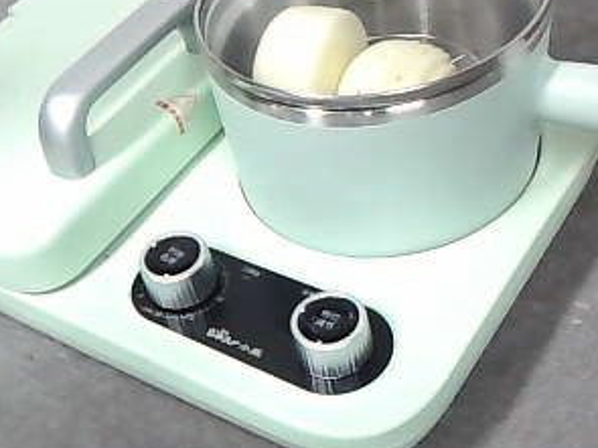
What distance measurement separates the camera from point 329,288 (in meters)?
0.418

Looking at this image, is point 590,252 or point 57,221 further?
point 590,252

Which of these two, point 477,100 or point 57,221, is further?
point 57,221

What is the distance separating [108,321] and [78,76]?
11.9 cm

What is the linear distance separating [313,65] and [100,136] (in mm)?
109

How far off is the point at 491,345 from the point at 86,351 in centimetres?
20.0

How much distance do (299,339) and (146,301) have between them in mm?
87

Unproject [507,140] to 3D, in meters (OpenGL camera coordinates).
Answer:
(0.090, 0.036, -0.403)

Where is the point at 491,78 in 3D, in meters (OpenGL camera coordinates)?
(0.077, 0.058, -0.375)

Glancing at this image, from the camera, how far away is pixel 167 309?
1.377 ft

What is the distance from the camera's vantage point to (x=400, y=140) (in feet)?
1.234

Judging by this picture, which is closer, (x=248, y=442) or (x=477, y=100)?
(x=477, y=100)

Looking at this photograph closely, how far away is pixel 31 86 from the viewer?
50.9cm

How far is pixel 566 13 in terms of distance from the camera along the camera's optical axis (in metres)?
0.630

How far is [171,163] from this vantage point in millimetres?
479

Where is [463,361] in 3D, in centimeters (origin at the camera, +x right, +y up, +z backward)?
(7.0, -5.9, -38.5)

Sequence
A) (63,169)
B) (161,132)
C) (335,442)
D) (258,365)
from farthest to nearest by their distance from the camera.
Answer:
(161,132) > (63,169) > (258,365) > (335,442)

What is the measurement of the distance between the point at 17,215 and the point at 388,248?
0.580 ft

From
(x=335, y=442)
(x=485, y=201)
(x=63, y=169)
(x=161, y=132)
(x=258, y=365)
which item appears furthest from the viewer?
(x=161, y=132)

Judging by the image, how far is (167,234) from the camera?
0.431 meters

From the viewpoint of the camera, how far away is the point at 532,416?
414mm

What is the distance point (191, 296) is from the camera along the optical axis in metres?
0.415

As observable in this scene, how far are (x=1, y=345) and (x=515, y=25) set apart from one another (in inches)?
12.31
